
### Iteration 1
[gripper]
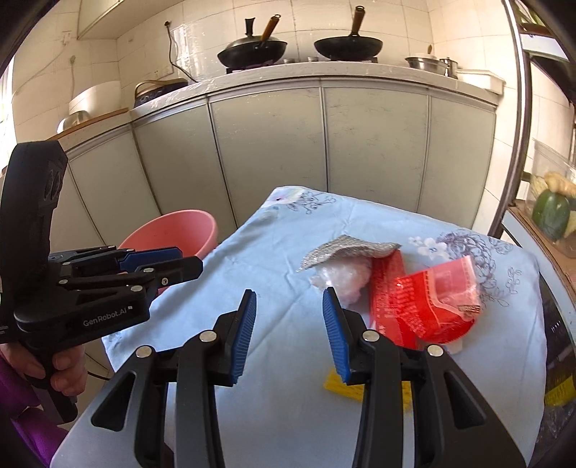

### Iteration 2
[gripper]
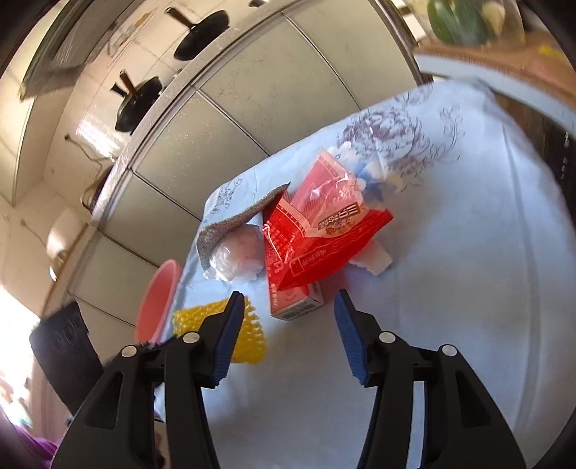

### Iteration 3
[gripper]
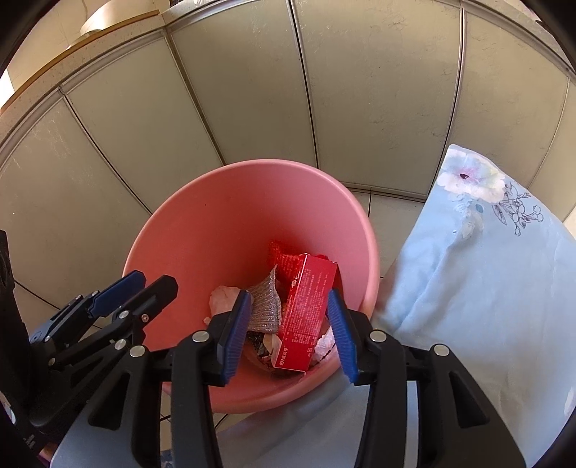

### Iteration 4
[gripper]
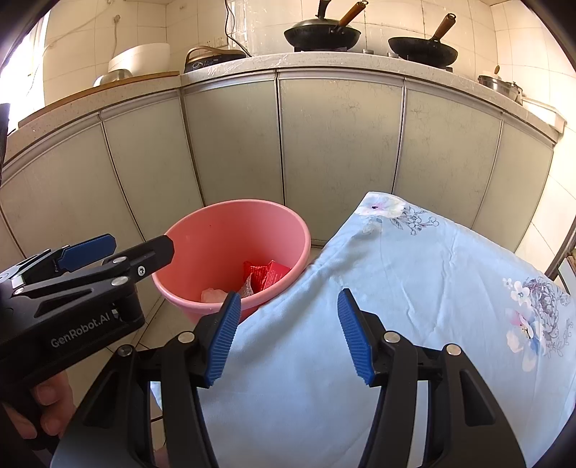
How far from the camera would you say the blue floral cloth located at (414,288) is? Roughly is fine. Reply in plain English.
Estimated at 23 centimeters.

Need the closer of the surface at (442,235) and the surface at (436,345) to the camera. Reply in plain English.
The surface at (436,345), it seems.

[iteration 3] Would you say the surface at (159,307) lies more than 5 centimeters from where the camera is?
yes

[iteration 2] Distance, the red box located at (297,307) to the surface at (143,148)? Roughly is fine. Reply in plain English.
About 80 centimeters apart.

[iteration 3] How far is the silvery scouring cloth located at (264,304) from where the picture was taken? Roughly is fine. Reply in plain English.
Somewhere near 28 centimeters.

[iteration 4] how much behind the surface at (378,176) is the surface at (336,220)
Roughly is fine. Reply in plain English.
The surface at (336,220) is 15 centimeters farther back.

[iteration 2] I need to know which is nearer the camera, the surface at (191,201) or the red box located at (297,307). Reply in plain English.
The red box located at (297,307) is nearer.

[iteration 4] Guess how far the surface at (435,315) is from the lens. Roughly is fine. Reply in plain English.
The surface at (435,315) sits about 19 centimeters away.

